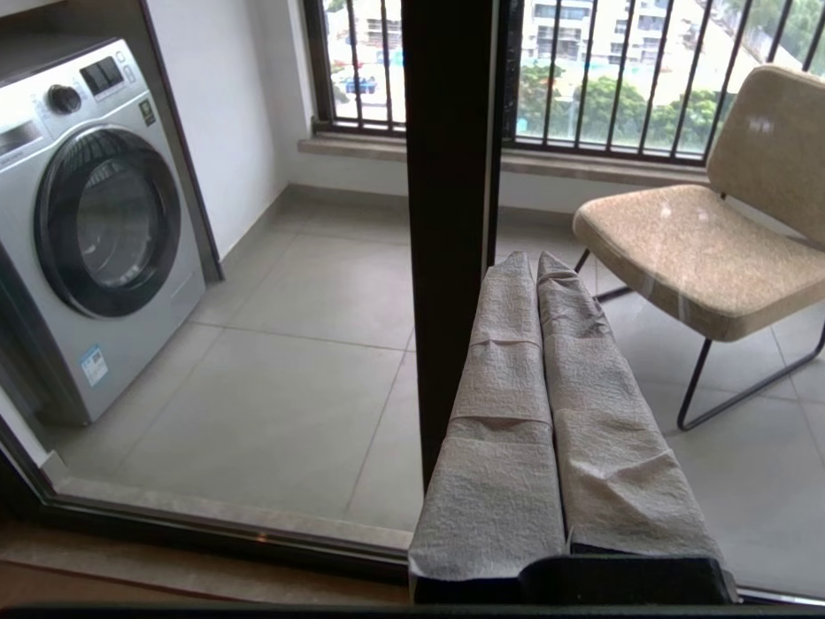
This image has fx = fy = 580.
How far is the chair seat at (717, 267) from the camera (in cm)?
152.9
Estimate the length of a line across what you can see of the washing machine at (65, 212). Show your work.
Actual span: about 85.1 cm
Opposite edges: (15, 40), (119, 394)
Apparent span = sqrt((119 - 15)^2 + (394 - 40)^2) = 369 px
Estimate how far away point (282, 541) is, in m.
1.189
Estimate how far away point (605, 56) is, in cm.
199.1
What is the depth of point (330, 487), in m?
1.389
